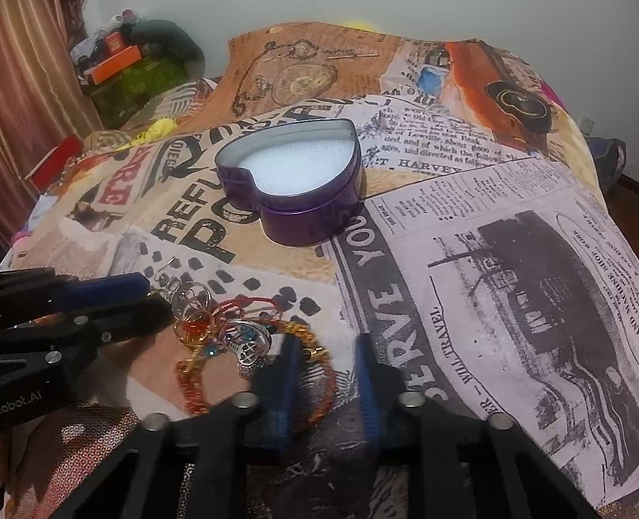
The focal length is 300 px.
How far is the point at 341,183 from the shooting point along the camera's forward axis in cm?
15.8

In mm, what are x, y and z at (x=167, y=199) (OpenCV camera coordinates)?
(-116, -47, 201)

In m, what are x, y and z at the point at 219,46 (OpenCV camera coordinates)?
(-0.554, -1.191, 1.263)

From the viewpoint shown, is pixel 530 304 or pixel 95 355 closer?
pixel 95 355

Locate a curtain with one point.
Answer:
(11,75)

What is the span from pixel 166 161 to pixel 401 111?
0.249 meters

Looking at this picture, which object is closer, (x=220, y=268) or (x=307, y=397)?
(x=307, y=397)

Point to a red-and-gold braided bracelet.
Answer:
(328,382)

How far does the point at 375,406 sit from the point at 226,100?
0.629 m

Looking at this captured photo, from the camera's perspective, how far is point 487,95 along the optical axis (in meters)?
0.443

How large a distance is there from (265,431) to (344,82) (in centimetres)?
51.8

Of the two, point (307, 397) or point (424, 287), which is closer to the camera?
point (307, 397)

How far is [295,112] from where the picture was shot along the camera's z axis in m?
0.259

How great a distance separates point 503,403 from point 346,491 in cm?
6.5

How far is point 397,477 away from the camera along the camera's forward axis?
0.227 feet

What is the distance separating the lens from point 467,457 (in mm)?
58

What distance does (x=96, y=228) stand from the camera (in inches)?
8.73

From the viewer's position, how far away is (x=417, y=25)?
94.9 centimetres

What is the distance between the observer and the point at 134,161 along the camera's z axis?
0.912 feet
